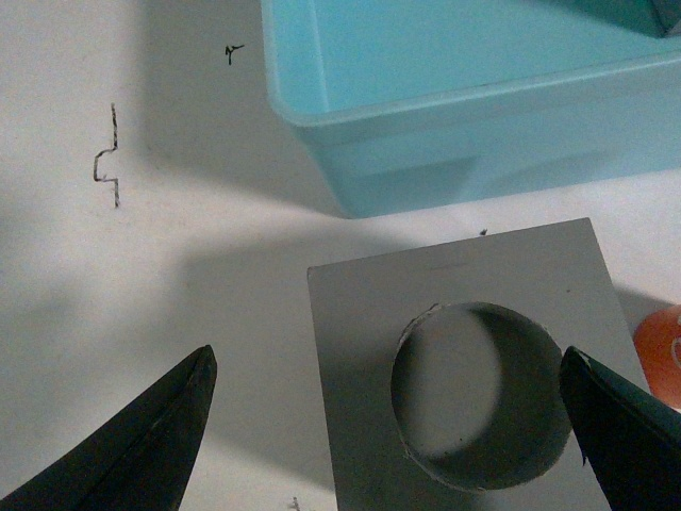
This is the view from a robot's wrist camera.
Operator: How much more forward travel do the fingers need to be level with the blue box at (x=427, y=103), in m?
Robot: Approx. 0.048 metres.
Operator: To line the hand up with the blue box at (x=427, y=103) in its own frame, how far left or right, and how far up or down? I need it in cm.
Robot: Move 1.6 centimetres right and 4.8 centimetres up.
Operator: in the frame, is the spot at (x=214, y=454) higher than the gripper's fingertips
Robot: No.
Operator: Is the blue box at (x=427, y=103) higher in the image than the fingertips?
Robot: Yes.
